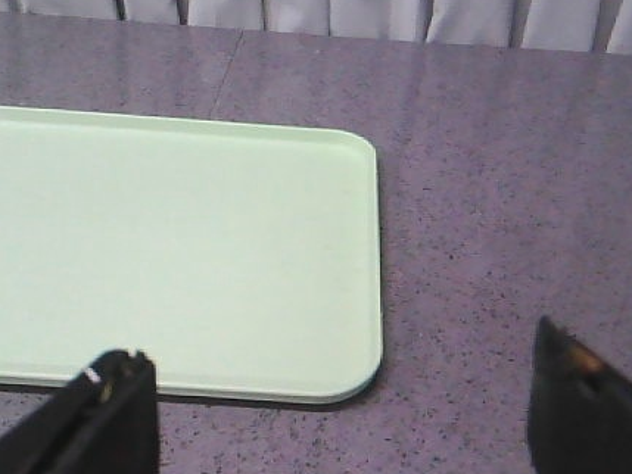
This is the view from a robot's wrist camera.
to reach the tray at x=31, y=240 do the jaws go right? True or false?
False
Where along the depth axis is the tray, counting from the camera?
44.9 centimeters
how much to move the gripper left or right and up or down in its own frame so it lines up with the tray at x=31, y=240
18.5 centimeters left, 11.1 centimeters down
